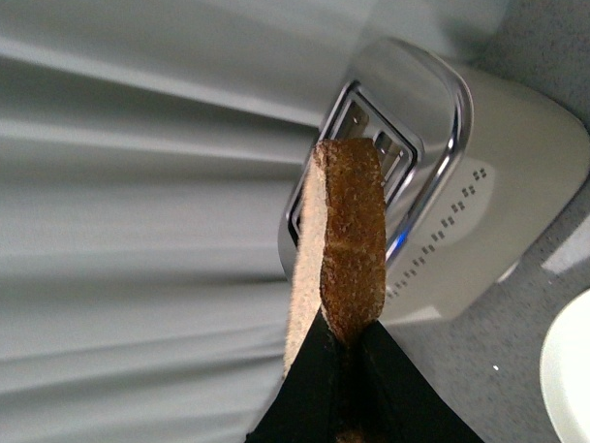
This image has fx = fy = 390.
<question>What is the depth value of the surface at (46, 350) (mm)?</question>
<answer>497 millimetres.</answer>
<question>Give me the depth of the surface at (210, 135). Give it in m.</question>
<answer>0.415 metres.</answer>
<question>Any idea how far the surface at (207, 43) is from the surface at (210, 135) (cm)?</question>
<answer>9.1 centimetres.</answer>
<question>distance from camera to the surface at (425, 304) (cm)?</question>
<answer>35.7 centimetres.</answer>
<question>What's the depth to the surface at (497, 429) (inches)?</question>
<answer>15.1 inches.</answer>
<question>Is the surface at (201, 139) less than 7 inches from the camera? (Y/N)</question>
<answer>N.</answer>
